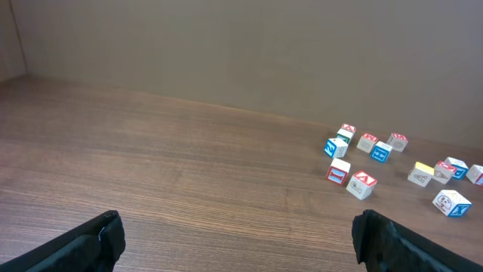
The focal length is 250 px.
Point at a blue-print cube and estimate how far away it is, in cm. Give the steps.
Position in the image: (381, 150)
Edges: (376, 160), (385, 143)
Size in the image = sqrt((385 - 376)**2 + (160 - 143)**2) = 19 px
Real size ~ 3.9 cm
Distance from the camera = focal length * real size / size in the image = 250 * 3.9 / 19 = 51.3 cm
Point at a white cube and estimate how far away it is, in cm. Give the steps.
Position in the image: (421, 173)
Edges: (416, 183), (425, 165)
Size in the image = sqrt((425 - 416)**2 + (183 - 165)**2) = 20 px
Real size ~ 3.8 cm
Distance from the camera = focal length * real size / size in the image = 250 * 3.8 / 20 = 47.5 cm
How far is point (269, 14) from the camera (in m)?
0.523
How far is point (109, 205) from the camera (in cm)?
30.6
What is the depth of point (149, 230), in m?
0.284
